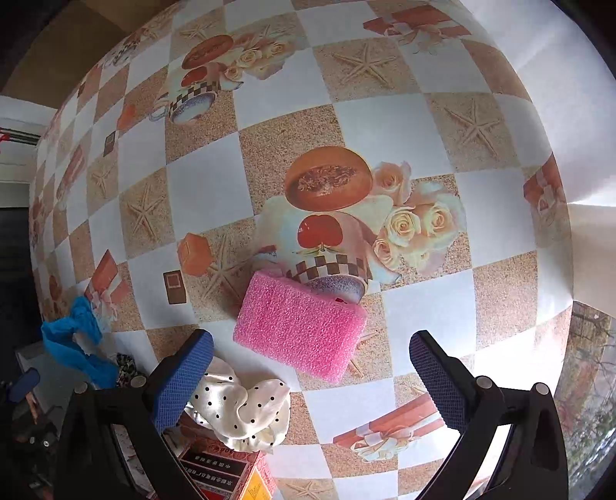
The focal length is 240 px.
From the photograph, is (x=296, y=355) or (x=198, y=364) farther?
(x=296, y=355)

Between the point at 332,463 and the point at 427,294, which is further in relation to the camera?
the point at 332,463

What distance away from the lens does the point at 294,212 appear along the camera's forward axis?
0.142 meters

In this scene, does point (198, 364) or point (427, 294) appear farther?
point (427, 294)

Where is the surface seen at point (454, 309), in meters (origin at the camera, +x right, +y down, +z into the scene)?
(0.096, 0.031, 0.135)

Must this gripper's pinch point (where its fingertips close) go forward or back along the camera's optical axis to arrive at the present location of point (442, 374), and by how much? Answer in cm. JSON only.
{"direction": "back", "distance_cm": 5.9}

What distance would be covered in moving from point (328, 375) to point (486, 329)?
11.9 cm

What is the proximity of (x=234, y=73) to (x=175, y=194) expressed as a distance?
107mm

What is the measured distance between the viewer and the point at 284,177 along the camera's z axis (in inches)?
5.51

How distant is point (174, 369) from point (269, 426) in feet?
0.329

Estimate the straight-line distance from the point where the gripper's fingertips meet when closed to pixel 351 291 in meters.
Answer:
0.033

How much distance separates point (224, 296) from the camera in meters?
0.154

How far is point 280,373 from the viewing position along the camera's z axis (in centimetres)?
15.6

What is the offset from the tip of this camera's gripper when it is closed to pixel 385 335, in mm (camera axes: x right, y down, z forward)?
(47, 10, 14)

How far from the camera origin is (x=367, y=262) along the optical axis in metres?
0.140

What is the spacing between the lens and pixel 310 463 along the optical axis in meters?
0.166

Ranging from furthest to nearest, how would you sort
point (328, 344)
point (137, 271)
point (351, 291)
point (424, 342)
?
point (137, 271), point (351, 291), point (328, 344), point (424, 342)

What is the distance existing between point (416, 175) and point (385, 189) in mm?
23

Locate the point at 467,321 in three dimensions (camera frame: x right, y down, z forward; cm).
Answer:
(10.8, 4.0, 13.4)

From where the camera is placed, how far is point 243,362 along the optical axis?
0.158 meters

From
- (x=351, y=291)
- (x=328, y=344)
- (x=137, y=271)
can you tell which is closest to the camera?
(x=328, y=344)

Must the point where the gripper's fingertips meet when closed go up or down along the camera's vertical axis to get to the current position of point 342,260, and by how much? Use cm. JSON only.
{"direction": "up", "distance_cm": 3.8}

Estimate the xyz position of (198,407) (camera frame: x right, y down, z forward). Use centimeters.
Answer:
(-7.2, 9.3, 12.0)

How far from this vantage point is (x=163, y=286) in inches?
6.33

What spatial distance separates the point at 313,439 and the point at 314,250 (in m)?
0.159

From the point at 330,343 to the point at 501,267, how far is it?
129 mm

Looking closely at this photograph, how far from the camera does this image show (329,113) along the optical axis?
0.131 meters
